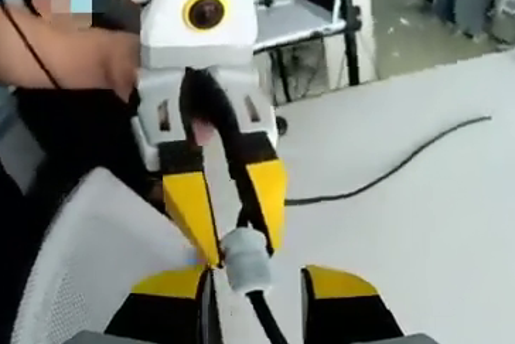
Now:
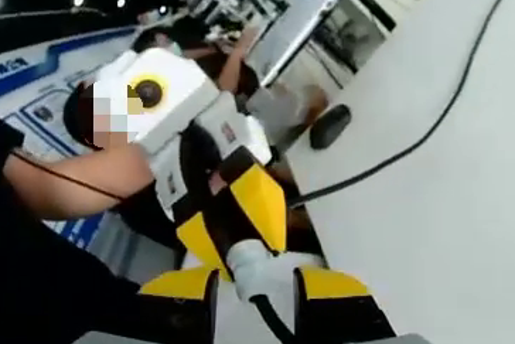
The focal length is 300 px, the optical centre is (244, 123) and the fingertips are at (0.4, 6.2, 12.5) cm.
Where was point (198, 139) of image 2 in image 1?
[211, 92]
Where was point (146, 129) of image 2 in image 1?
[167, 42]
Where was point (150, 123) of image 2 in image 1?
[178, 41]
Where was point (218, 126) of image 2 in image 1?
[240, 95]
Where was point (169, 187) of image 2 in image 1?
[158, 119]
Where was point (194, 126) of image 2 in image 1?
[207, 75]
